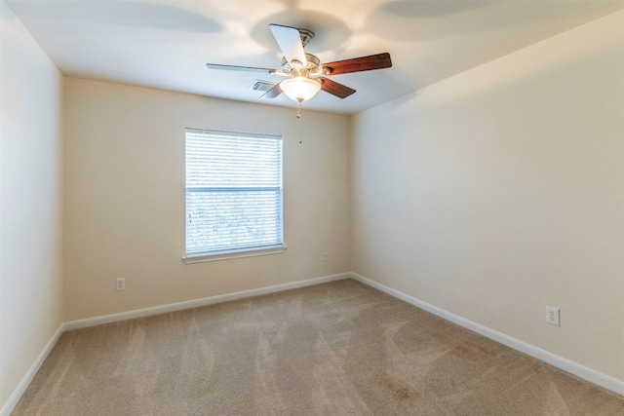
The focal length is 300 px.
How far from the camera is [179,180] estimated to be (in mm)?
3195

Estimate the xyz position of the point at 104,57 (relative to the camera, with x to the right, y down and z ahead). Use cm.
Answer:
(-164, -119, 234)

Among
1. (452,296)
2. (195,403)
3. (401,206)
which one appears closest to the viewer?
(195,403)

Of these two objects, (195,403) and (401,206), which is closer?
(195,403)

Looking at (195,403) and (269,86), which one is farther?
(269,86)

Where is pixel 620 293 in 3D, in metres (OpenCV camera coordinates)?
(1.94, 0.54, 1.86)

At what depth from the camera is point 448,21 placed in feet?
6.17

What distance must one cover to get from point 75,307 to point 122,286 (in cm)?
40

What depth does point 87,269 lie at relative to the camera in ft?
9.31

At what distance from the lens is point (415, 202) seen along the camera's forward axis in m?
3.24

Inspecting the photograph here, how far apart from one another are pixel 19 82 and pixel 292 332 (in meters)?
2.68

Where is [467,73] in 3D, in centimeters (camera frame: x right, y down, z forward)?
(140, -121, 266)

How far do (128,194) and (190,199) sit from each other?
1.93 feet

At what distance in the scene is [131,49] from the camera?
221 cm

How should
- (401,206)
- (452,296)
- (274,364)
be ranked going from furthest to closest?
1. (401,206)
2. (452,296)
3. (274,364)

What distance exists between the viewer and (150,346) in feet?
8.08

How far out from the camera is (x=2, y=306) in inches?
66.1

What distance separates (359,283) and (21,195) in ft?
11.5

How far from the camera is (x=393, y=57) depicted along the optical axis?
7.82ft

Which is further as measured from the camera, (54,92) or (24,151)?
(54,92)

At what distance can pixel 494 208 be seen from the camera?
251 cm

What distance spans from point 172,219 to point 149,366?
4.87 ft

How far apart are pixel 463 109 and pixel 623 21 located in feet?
3.53
